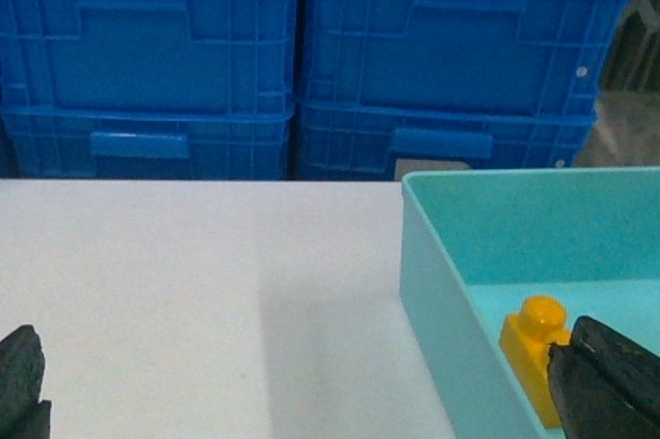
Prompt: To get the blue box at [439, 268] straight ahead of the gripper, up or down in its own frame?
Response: down

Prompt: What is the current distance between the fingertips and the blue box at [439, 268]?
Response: 29.6 centimetres

